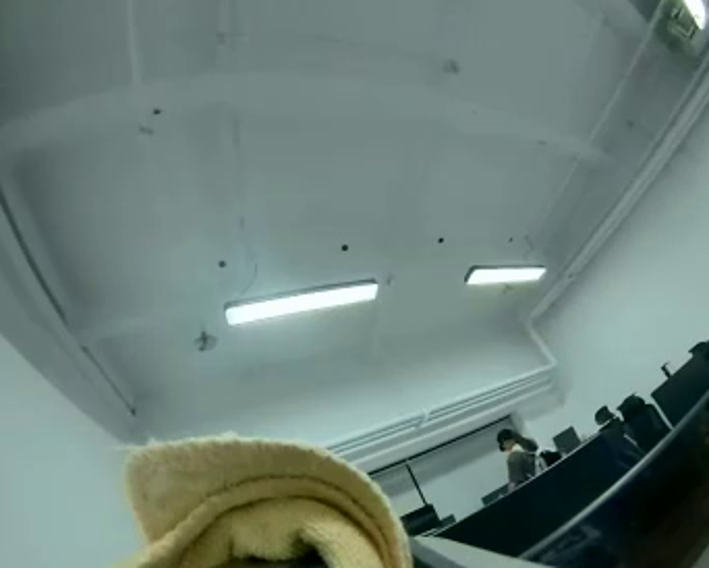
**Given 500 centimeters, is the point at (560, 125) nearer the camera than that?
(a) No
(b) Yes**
b

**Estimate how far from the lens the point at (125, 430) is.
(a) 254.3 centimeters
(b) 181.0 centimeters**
a

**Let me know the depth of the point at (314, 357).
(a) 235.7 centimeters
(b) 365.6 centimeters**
b

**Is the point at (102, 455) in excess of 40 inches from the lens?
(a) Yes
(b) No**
a

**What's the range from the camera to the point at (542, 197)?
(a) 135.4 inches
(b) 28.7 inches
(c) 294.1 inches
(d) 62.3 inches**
a

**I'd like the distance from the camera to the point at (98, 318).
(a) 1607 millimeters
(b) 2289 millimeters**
b

